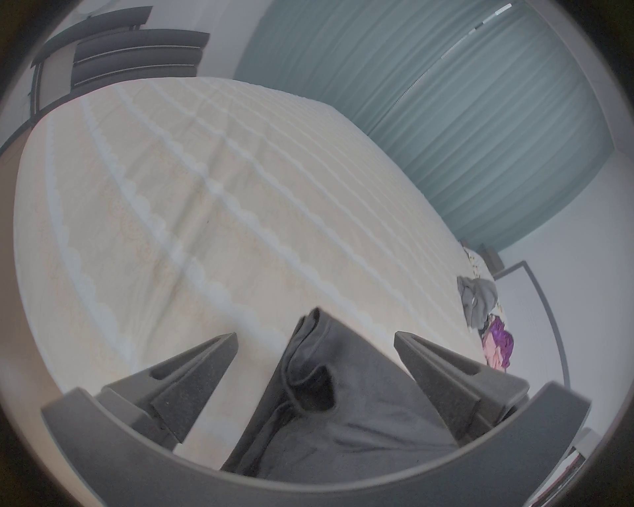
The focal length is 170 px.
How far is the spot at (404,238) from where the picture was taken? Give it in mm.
385 millimetres
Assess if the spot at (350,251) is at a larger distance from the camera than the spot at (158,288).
yes
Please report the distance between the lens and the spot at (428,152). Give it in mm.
1105 millimetres
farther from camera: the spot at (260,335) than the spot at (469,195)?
no
